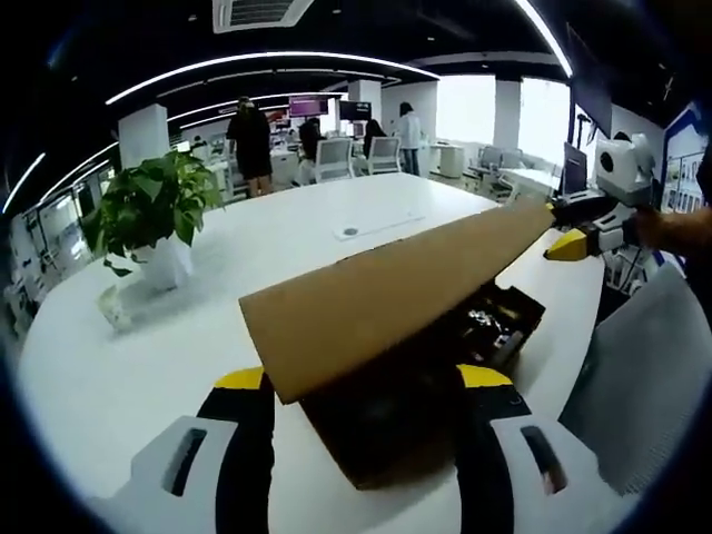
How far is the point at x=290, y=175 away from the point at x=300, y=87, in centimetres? about 459.8 cm
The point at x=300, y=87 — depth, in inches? about 204.7 in
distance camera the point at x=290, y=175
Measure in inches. about 115.8 in
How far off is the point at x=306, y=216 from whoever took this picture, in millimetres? about 730 mm
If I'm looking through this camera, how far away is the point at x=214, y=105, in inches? about 159.6 in
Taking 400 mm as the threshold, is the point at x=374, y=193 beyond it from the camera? yep
